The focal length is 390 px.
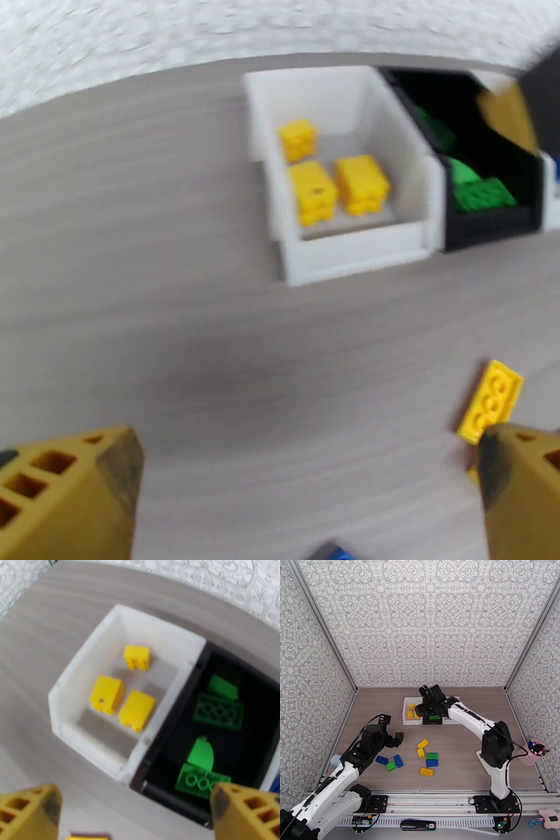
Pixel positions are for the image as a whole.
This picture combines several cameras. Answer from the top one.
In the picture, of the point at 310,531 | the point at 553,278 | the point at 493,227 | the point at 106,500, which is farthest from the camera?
the point at 553,278

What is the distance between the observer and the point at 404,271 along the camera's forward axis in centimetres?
30.1

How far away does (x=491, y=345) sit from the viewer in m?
0.27

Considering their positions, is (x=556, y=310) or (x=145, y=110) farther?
(x=145, y=110)

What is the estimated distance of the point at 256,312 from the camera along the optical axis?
28.2 cm

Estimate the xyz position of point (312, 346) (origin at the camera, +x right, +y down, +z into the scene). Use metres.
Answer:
(0.023, 0.047, 0.270)

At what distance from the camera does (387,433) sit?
24.1 cm

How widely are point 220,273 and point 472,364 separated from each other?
0.680ft

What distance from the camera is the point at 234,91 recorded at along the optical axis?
0.41m

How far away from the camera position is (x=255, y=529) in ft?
0.69

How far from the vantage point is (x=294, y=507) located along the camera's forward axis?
21.7 centimetres

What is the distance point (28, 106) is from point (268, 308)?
0.49 meters

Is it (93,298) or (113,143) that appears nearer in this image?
(93,298)

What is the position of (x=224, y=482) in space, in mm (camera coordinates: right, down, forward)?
(-38, 132, 224)

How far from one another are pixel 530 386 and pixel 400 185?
20.1 cm

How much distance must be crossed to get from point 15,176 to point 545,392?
1.870 ft

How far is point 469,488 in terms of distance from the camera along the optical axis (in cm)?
21.8

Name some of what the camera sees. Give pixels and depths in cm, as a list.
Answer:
- containers [358,258]: 26.5 cm
